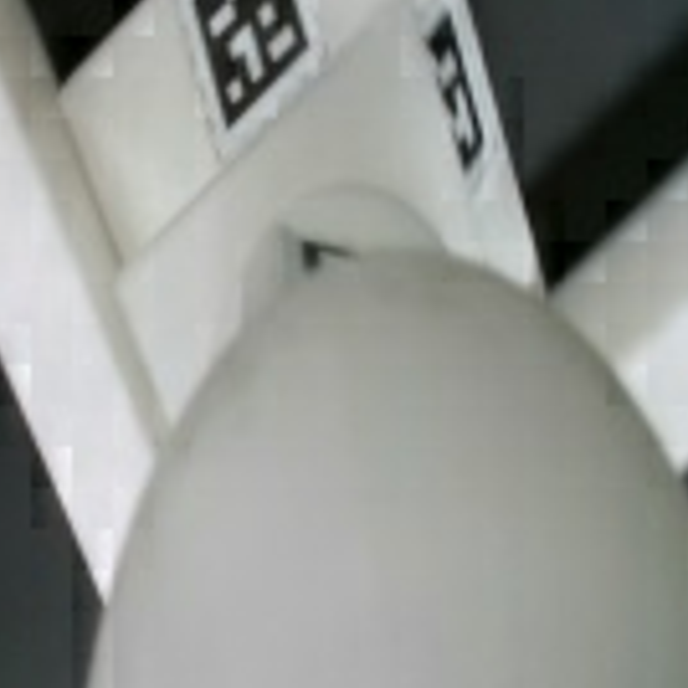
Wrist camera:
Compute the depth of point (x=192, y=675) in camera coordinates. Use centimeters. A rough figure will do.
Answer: ~7cm
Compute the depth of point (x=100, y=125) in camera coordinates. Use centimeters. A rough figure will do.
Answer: ~18cm
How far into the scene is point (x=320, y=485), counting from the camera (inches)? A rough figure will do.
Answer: ~3in
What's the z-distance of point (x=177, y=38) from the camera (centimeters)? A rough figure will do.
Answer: ~17cm
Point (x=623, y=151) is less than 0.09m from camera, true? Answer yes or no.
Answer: No
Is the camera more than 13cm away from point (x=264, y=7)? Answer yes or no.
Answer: Yes
